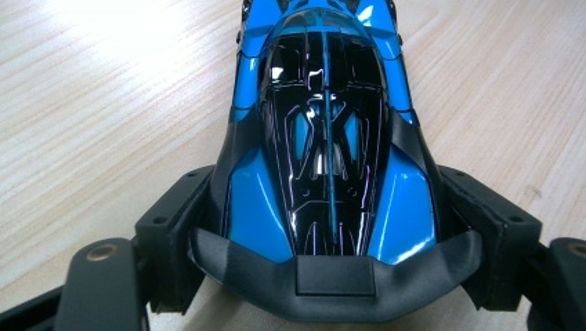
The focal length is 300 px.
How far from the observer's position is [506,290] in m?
0.06

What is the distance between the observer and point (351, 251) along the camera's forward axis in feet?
0.22

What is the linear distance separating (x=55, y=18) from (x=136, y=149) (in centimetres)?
11.0

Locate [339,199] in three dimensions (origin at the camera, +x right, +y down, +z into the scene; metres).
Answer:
(0.011, 0.008, 0.071)

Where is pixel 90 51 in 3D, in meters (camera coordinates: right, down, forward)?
(-0.103, -0.058, 0.151)

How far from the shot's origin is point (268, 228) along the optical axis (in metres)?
0.07

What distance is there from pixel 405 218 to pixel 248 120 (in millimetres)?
48

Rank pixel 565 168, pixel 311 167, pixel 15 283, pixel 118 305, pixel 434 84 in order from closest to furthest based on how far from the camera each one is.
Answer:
pixel 118 305 < pixel 311 167 < pixel 15 283 < pixel 565 168 < pixel 434 84

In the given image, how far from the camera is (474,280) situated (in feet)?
0.23

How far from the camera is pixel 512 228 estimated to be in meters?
0.06

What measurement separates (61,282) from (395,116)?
11.6 cm

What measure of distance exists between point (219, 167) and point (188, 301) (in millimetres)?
33

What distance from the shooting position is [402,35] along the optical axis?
0.16 m

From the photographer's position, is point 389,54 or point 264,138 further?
point 389,54

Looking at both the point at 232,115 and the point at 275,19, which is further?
the point at 275,19

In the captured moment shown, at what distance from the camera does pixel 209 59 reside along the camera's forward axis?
0.15 m

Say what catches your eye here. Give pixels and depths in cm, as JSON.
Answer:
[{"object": "car", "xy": [325, 138], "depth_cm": 7.6}]

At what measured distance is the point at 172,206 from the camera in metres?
0.07
